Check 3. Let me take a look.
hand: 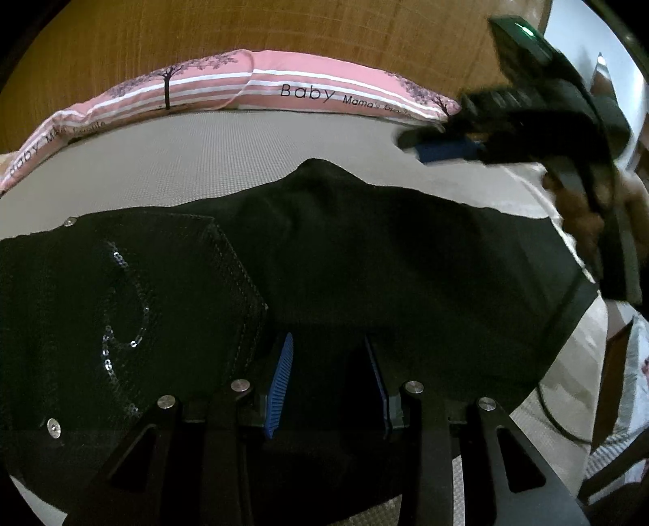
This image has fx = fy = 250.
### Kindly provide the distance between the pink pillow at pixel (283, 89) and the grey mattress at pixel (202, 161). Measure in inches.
8.6

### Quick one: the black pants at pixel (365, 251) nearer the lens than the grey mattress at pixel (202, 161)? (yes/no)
yes

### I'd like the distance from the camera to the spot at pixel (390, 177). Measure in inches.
11.0

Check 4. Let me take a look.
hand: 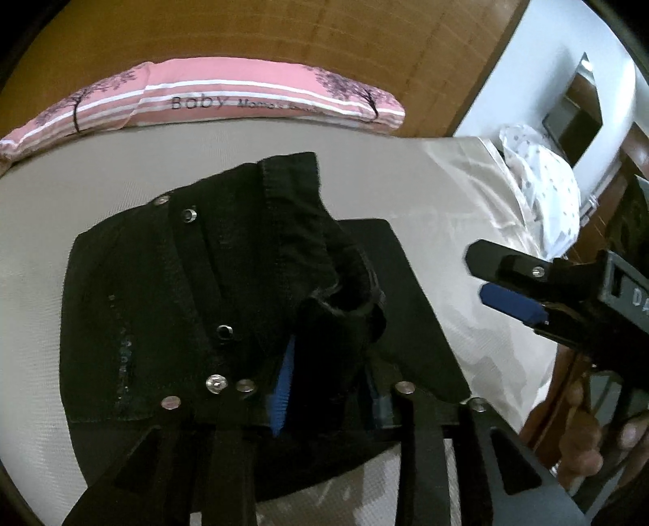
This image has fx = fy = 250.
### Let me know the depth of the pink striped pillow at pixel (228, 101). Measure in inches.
12.5

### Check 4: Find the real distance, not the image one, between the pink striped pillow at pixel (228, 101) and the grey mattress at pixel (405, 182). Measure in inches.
13.3

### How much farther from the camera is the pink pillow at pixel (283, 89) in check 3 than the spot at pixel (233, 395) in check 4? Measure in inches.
10.0

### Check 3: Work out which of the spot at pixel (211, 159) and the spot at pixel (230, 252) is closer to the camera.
spot at pixel (230, 252)

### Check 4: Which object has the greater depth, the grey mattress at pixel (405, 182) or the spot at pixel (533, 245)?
spot at pixel (533, 245)

